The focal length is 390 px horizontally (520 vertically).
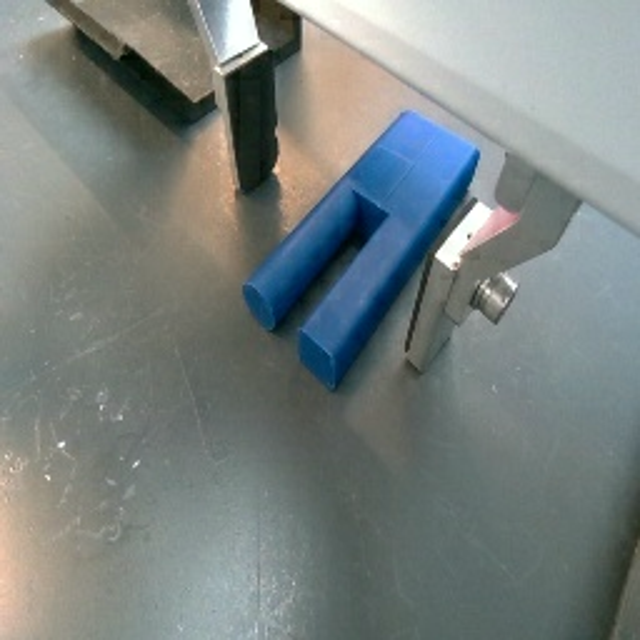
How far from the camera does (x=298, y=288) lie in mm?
133

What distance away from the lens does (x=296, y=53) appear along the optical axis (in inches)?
8.80

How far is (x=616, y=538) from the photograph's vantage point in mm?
105

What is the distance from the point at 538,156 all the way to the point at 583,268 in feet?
0.367

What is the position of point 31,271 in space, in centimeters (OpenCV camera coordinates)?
(-10.7, -1.4, 14.7)

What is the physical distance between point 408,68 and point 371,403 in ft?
0.243

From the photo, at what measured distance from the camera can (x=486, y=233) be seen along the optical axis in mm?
99

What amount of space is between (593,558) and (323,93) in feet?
0.604

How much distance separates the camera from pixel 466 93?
6.8cm

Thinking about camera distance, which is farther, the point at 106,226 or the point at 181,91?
the point at 181,91

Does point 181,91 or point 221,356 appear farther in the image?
point 181,91

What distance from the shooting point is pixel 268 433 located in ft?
0.388

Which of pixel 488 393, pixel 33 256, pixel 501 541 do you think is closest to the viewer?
pixel 501 541

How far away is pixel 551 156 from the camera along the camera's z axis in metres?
0.060

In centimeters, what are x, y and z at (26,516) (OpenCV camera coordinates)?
(-7.9, 4.1, 10.7)

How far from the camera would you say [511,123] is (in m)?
0.063

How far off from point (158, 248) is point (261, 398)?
0.217 feet

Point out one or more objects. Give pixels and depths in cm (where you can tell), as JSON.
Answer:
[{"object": "grey tabletop", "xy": [151, 478], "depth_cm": 11.2}, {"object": "prongs", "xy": [313, 313]}]
